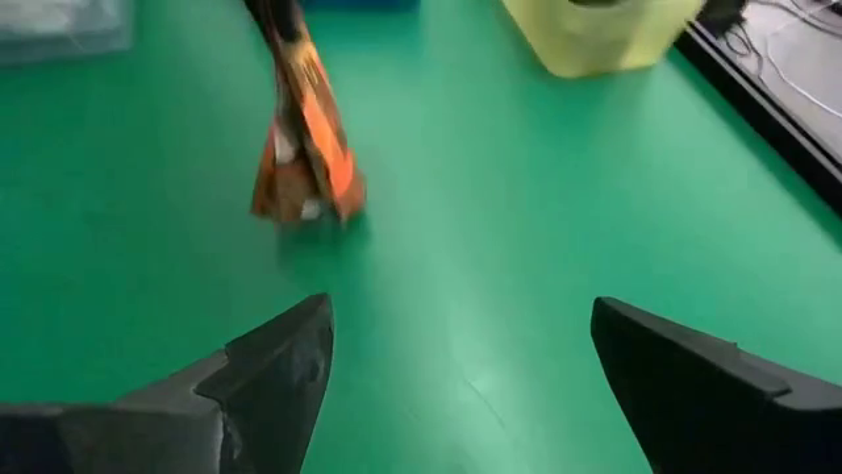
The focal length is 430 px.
TCP delta to the brown-and-orange sachet at pixel column 301, row 171 (centimetres; positive means right and down and forward):
(-8.0, -0.8, 13.8)
